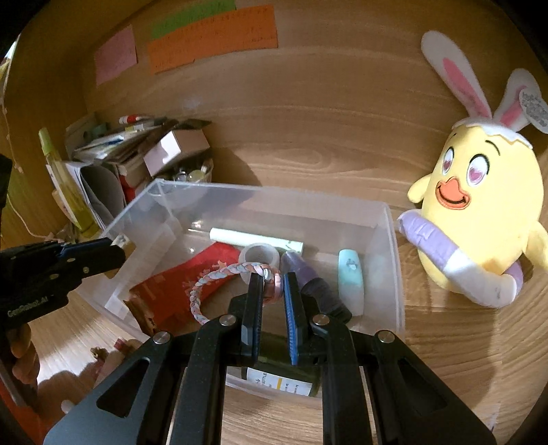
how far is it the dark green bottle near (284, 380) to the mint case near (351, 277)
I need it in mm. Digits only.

114

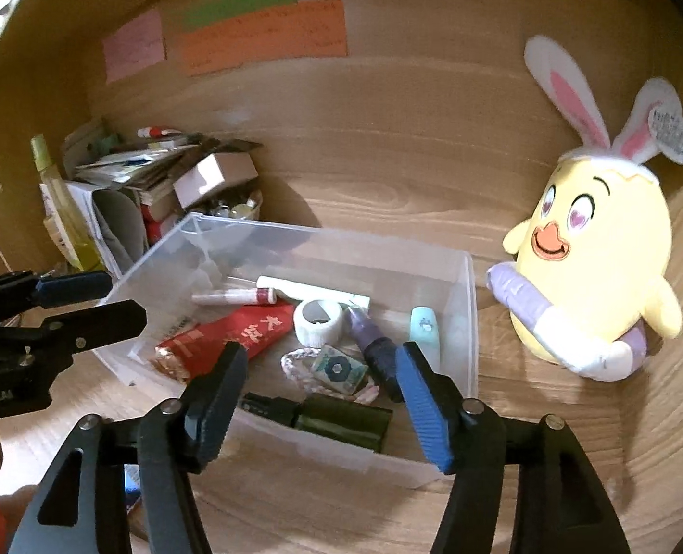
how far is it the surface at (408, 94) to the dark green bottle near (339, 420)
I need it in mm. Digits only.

273

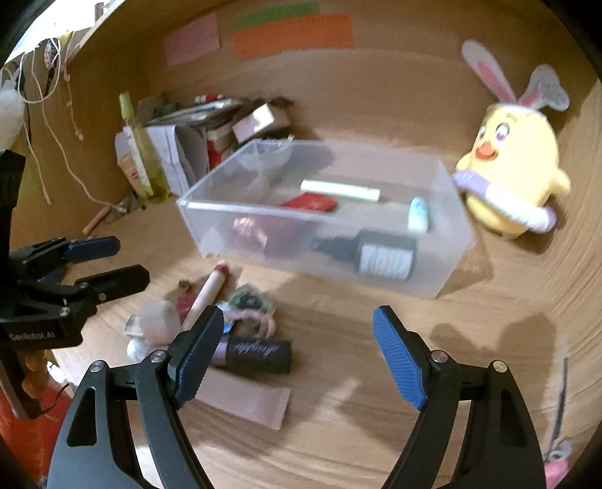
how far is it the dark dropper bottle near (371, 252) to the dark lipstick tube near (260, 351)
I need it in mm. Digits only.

109

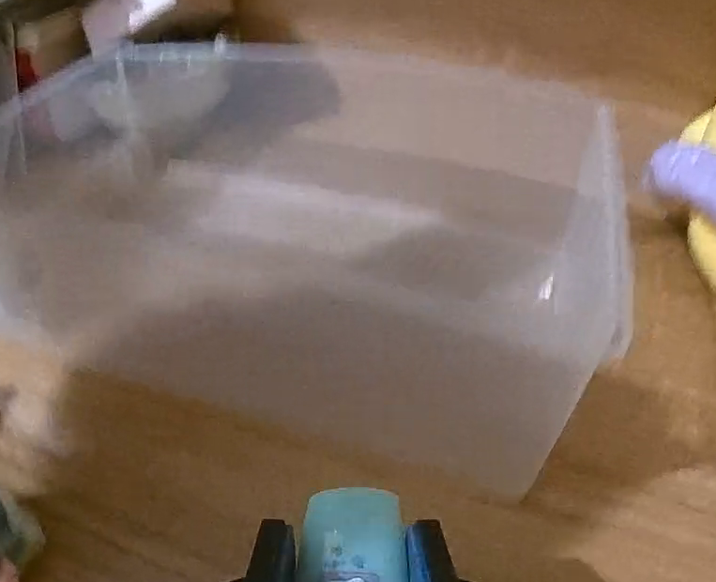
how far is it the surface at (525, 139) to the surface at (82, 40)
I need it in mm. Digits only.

286

